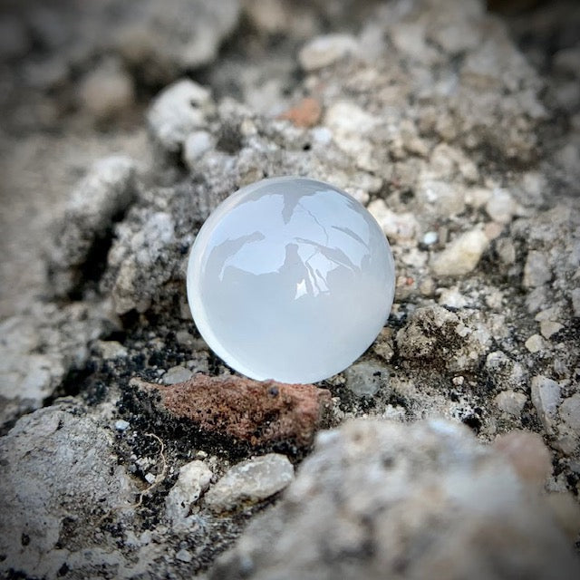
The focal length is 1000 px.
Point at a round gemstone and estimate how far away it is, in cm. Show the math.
Location: (289, 280)
Endpoints: (200, 331), (380, 229)
Apparent size = √((380 - 200)² + (331 - 229)²) = 207 px
True size ≈ 1.5 cm
Distance = focal length · true size / apparent size = 1000 · 1.5 / 207 = 7.2 cm
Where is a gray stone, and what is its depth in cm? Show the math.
Location: (90, 216)
Endpoints: (53, 288), (124, 156)
Apparent size = √((124 - 53)² + (288 - 156)²) = 150 px
True size ≈ 1.4 cm
Distance = focal length · true size / apparent size = 1000 · 1.4 / 150 = 9.3 cm
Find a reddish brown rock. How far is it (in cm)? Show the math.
Location: (246, 408)
Endpoints: (130, 382), (323, 417)
Apparent size = √((323 - 130)² + (417 - 382)²) = 196 px
True size ≈ 1.5 cm
Distance = focal length · true size / apparent size = 1000 · 1.5 / 196 = 7.7 cm
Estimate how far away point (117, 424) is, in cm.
8.0
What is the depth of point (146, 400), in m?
0.08
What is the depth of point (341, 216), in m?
0.07
